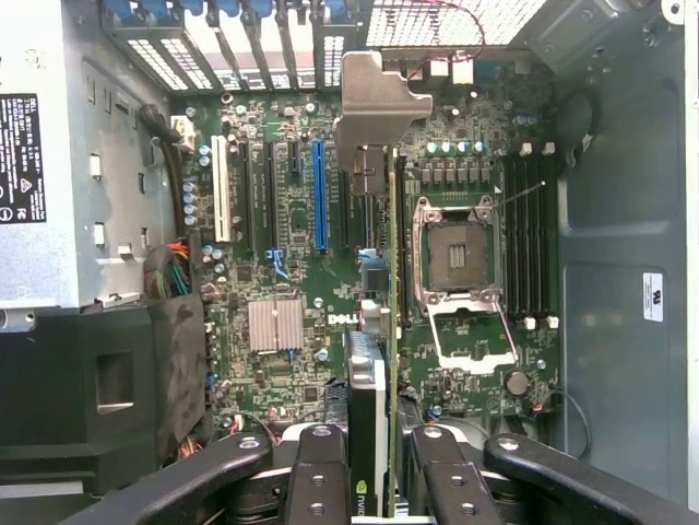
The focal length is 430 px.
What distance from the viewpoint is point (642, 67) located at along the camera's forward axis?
0.877 ft

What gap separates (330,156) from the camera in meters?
0.36

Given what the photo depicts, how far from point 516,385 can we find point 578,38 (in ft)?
0.89

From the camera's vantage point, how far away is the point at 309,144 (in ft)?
1.19

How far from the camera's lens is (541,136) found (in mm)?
371

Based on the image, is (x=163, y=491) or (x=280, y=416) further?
(x=280, y=416)

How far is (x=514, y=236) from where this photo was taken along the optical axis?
375mm

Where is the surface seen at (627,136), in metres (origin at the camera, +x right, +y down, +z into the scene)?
(0.188, -0.089, 0.287)

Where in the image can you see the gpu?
[377, 372]

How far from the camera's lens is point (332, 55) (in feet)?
0.97

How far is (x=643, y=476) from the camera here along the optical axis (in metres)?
0.28

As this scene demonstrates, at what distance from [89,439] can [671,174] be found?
0.35 metres

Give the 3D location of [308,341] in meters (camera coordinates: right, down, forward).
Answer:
(-0.034, 0.064, 0.370)

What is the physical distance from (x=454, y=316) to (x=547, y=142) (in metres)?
0.17

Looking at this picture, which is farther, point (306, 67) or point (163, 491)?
point (306, 67)

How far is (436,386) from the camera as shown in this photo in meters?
0.37

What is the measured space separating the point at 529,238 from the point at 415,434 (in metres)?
0.31

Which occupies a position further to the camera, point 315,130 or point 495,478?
point 315,130

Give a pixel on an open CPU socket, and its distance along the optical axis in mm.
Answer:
[458, 247], 372 mm
